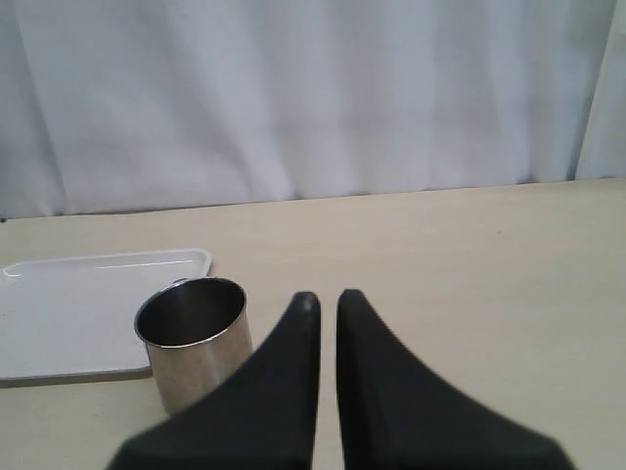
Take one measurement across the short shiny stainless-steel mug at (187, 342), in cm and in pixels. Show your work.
Actual size ≈ 7.3 cm
Opposite edges: (148, 357), (246, 320)
Size in pixels = sqrt((246 - 148)^2 + (357 - 320)^2) = 105 px
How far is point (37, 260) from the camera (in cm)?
62.5
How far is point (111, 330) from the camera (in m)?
0.475
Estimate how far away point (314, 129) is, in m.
0.674
